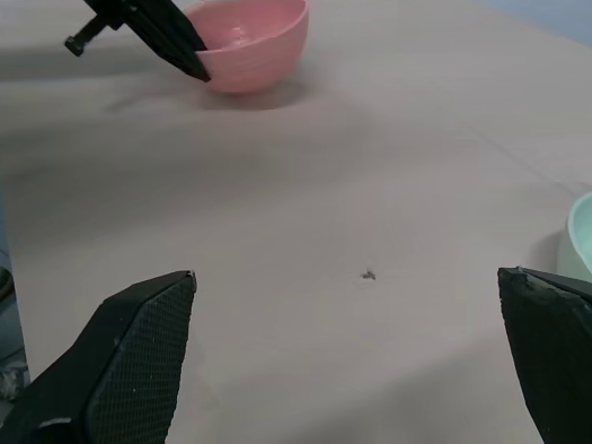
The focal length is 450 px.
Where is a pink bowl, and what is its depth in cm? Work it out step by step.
Pixel: (253, 61)
Opposite edges: (198, 55), (306, 23)
Size in the image = √((306 − 198)² + (55 − 23)²) = 113 px
True size ≈ 9.6 cm
Distance = focal length × true size / size in the image = 450 × 9.6 / 113 = 38.2 cm
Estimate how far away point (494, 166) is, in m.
0.369
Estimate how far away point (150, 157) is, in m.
0.331
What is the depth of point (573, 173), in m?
0.375
